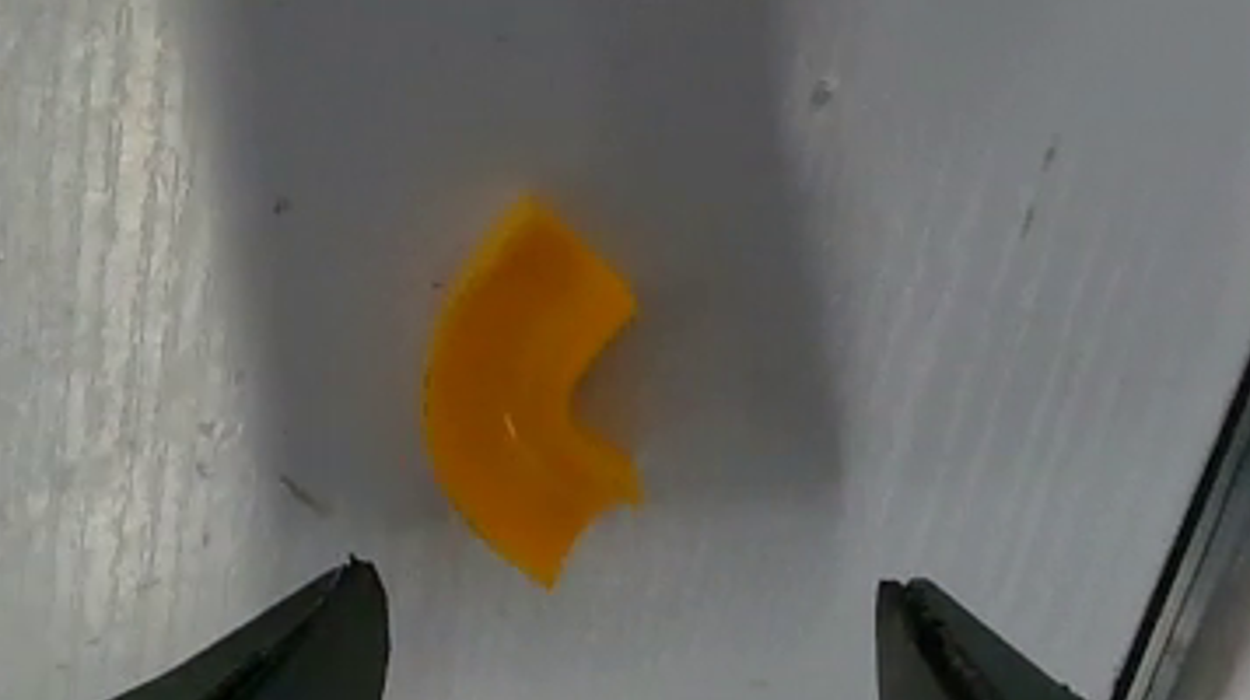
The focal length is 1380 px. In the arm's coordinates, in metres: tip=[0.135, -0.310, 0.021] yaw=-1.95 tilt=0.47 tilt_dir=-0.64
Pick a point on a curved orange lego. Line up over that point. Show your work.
Curved orange lego: at (526, 386)
Spot straight below the gripper: (615, 522)
Gap right in the picture ≈ -0.010 m
Gap up in the picture ≈ 0.020 m
Picture right, in the arm's axes = (cos(yaw), sin(yaw)) = (cos(-1.95), sin(-1.95)) = (-0.370, -0.929)
Picture up, in the arm's axes = (-sin(yaw), cos(yaw)) = (0.929, -0.370)
Move = gap right × picture right + gap up × picture up = -0.010 × (-0.370, -0.929) + 0.020 × (0.929, -0.370) = (0.022, 0.002) m
Goal = tip + move = (0.135, -0.310) + (0.022, 0.002) = (0.157, -0.308) m
Distance to move = √(0.022² + 0.002²) = 0.022 m
Lined up to begin with (within 0.02 m)? 0.022 ≥ 0.02, so no
